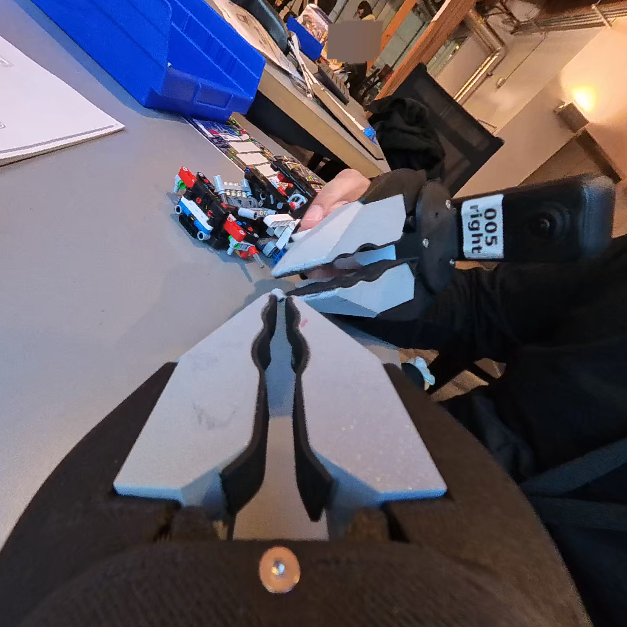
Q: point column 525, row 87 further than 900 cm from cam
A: Nope
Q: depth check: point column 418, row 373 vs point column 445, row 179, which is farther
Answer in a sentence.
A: Comparing point column 418, row 373 with point column 445, row 179, the object at greater depth is point column 445, row 179.
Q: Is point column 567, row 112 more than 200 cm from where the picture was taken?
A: Yep
